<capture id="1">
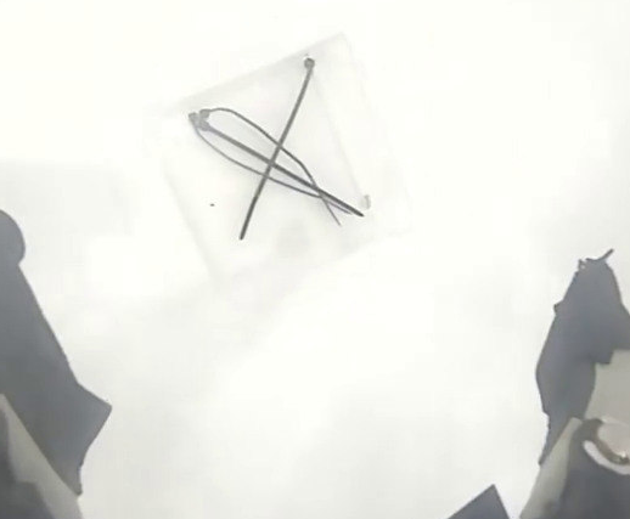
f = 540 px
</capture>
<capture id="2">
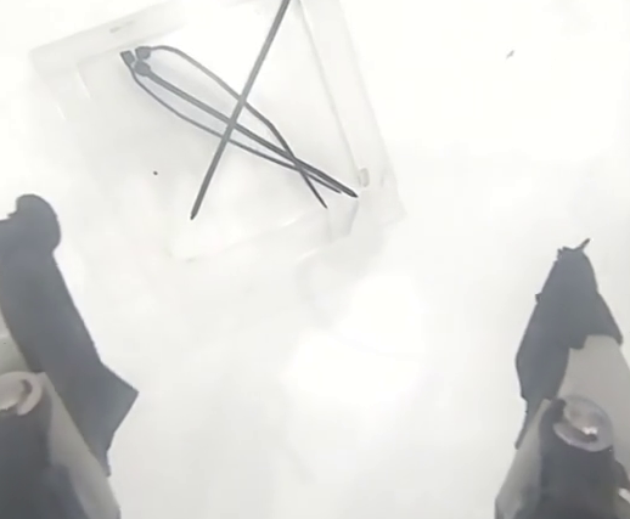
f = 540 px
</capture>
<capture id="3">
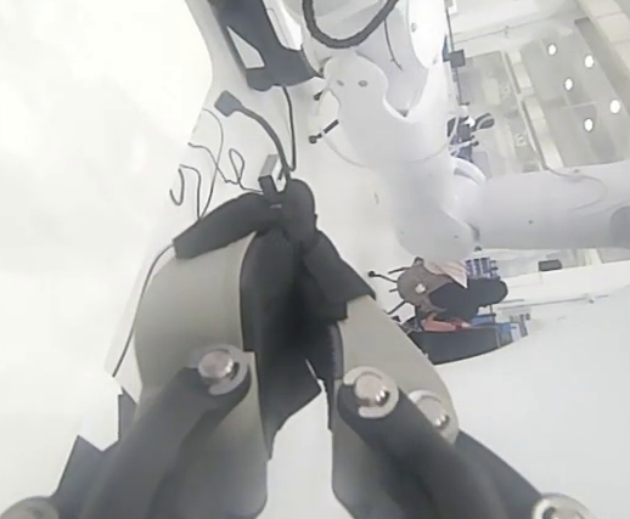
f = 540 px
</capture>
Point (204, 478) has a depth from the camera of 8.3cm.
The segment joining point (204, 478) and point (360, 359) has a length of 3.4cm.
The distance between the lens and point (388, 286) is 440.2cm.
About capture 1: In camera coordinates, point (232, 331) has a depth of 27.9cm.
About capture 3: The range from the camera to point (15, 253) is 39.1cm.
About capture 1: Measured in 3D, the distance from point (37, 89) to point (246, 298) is 13.5cm.
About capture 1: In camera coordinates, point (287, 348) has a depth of 29.2cm.
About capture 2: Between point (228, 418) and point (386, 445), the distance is 8.0cm.
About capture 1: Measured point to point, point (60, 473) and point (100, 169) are 18.9cm apart.
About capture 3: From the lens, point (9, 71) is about 41.3cm away.
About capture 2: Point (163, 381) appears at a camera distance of 23.5cm.
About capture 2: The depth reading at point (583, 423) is 8.7cm.
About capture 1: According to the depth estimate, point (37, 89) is 23.2cm from the camera.
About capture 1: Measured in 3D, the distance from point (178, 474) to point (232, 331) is 8.0cm.
